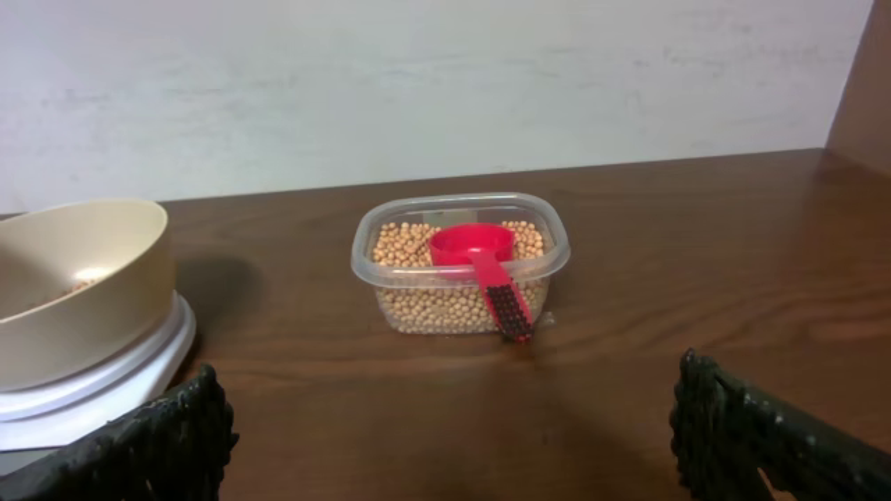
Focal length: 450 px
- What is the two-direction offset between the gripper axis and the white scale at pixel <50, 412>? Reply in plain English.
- Jog 24.4cm to the left and 13.8cm down.
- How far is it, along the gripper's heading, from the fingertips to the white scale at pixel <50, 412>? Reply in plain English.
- Something like 13.7cm.
